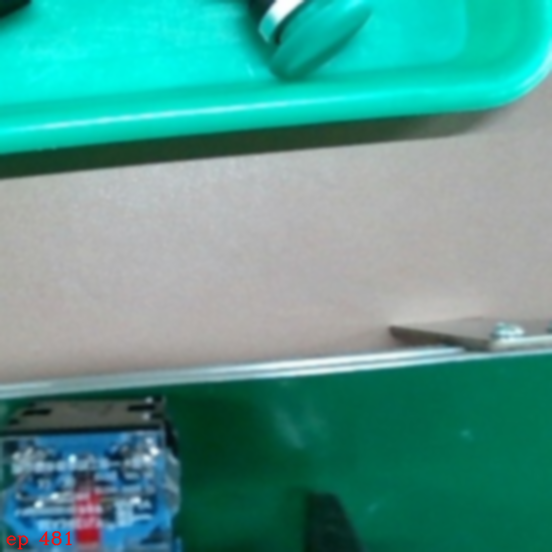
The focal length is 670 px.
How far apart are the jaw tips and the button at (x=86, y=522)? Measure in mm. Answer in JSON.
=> {"answer_mm": 42}
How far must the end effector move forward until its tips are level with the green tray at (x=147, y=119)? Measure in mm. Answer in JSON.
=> {"answer_mm": 51}
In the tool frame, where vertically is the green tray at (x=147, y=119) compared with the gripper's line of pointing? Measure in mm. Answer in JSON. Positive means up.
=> {"up_mm": 102}
